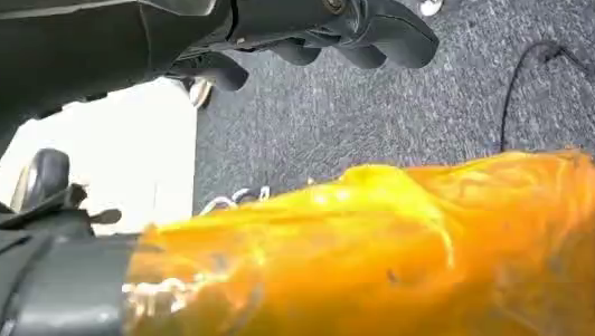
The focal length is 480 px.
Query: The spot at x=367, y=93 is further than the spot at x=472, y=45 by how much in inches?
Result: By about 4.1 inches.
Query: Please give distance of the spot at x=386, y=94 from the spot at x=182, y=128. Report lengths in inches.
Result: Around 15.0 inches.
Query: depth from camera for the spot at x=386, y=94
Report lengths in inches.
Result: It's about 20.3 inches away.
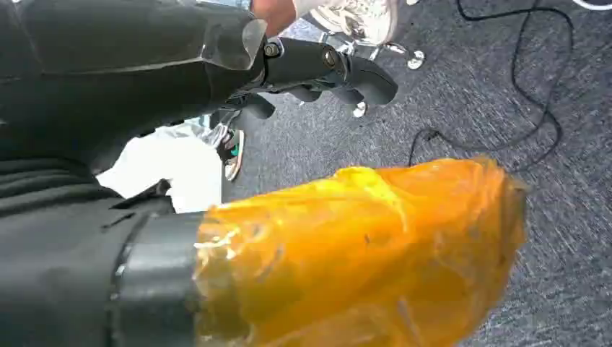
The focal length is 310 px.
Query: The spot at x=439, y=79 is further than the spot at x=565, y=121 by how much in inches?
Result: By about 4.6 inches.
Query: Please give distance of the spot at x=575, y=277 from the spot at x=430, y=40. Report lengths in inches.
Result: Around 13.3 inches.
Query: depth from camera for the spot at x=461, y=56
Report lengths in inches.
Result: It's about 15.8 inches away.
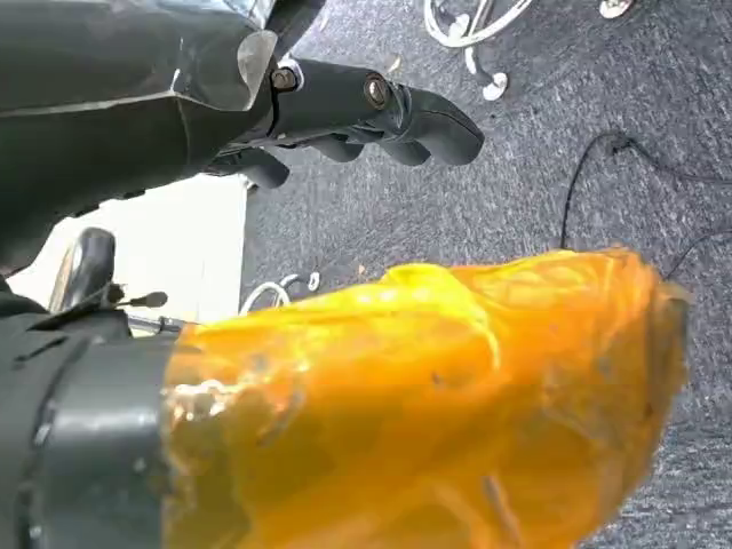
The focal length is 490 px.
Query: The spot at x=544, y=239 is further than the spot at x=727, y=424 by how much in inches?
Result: By about 4.2 inches.
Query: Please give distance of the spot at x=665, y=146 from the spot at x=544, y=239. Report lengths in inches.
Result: Around 4.2 inches.
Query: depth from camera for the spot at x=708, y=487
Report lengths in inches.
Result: It's about 12.0 inches away.
